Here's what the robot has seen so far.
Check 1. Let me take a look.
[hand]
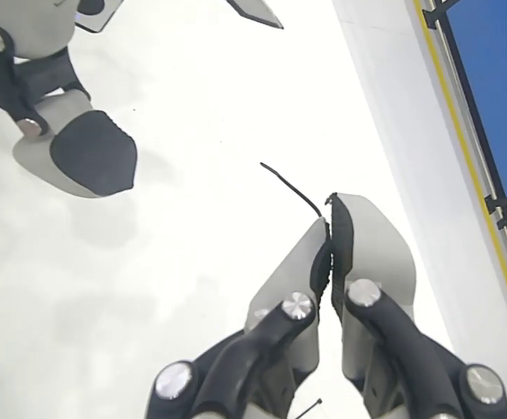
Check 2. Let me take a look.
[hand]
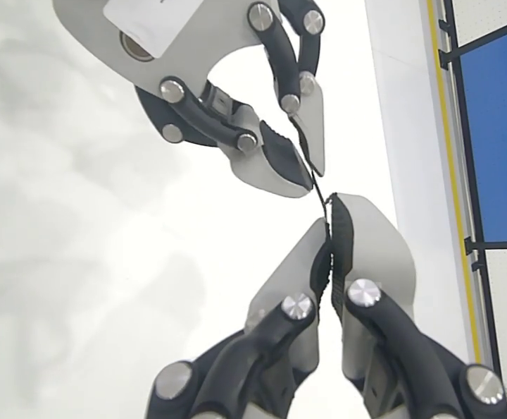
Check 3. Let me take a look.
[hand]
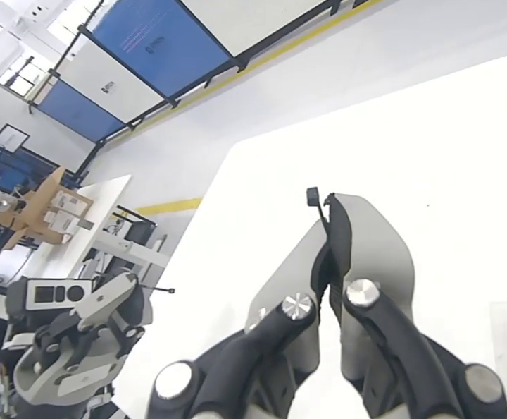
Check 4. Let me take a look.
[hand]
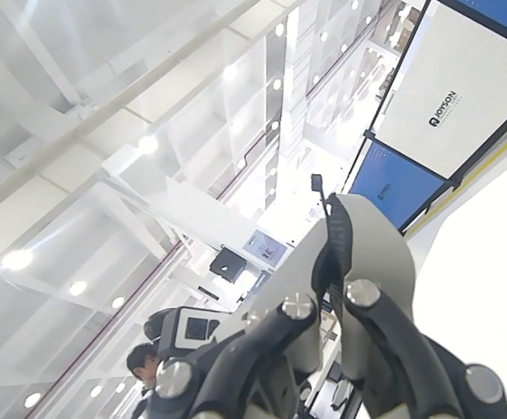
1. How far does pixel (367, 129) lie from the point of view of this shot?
3040 millimeters
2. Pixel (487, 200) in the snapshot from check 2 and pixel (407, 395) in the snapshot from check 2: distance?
2476 millimeters
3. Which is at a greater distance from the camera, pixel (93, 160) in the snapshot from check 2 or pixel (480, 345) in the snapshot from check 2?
Pixel (480, 345) in the snapshot from check 2
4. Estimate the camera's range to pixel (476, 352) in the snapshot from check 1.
1543 millimeters
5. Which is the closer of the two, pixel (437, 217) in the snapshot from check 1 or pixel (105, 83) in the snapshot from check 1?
Pixel (105, 83) in the snapshot from check 1
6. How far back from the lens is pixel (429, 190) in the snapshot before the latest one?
343 millimeters
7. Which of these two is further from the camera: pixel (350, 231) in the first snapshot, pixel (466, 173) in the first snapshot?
Pixel (466, 173) in the first snapshot
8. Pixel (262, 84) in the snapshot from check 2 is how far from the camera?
411 millimeters
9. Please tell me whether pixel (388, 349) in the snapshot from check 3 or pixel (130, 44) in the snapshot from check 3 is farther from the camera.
Pixel (130, 44) in the snapshot from check 3
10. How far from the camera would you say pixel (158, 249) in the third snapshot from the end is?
325 millimeters
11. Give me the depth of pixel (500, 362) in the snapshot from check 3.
210 millimeters
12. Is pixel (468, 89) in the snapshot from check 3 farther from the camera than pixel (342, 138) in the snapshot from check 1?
No
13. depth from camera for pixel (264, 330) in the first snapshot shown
83 millimeters
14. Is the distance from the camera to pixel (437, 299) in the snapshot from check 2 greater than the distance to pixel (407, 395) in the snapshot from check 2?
Yes
